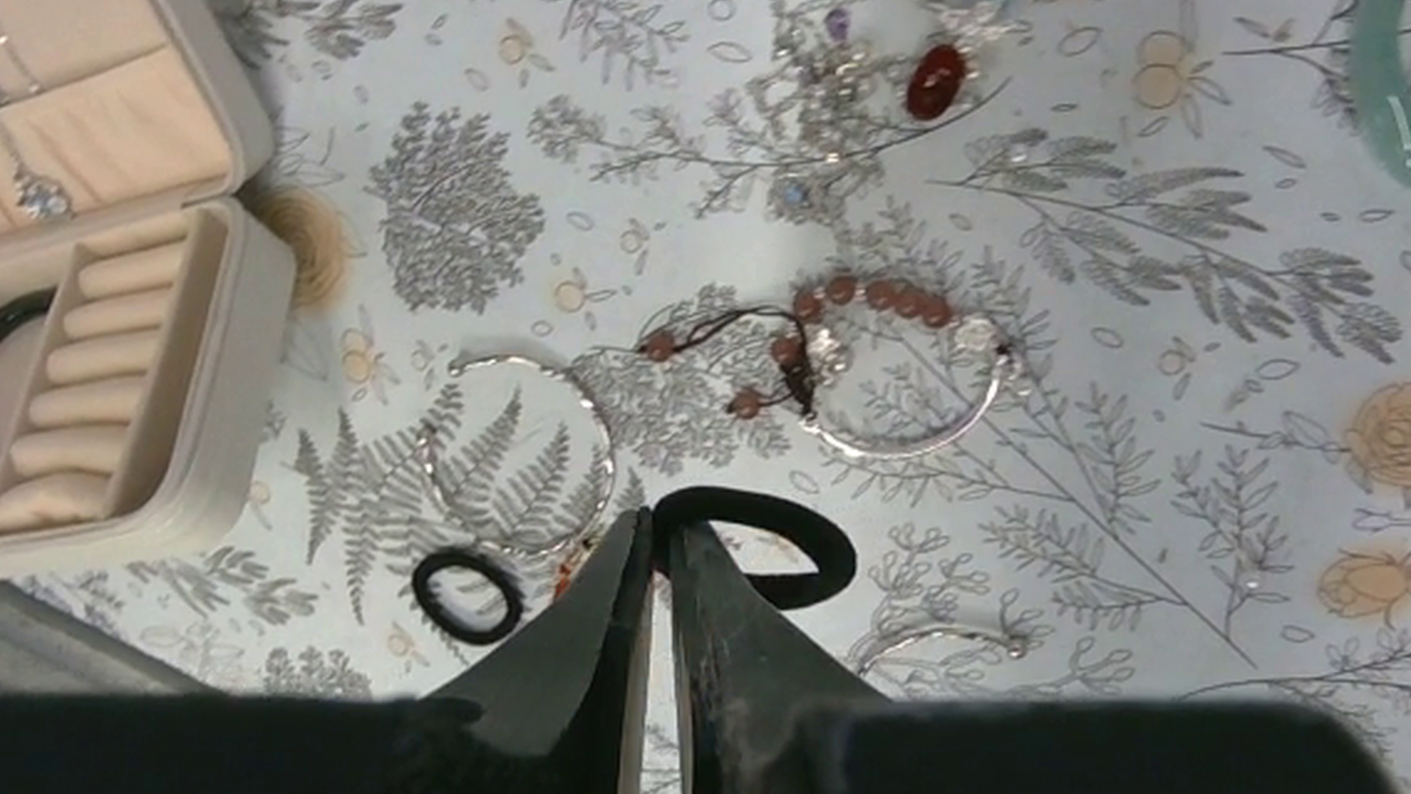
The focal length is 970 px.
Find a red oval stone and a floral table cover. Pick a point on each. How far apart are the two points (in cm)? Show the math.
Red oval stone: pixel (938, 78), depth ≈ 23.9 cm
Floral table cover: pixel (497, 3), depth ≈ 27.5 cm
Difference across the image ≈ 12.0 cm
Depth difference = 27.5 − 23.9 = 3.6 cm
Total distance = √(difference across the image² + depth difference²) = √(12.0² + 3.6²) = 12.5 cm
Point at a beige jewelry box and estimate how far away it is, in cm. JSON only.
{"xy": [55, 70], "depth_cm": 29.5}
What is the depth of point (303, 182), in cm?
30.9
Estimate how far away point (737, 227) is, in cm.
26.9
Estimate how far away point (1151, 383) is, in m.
0.246
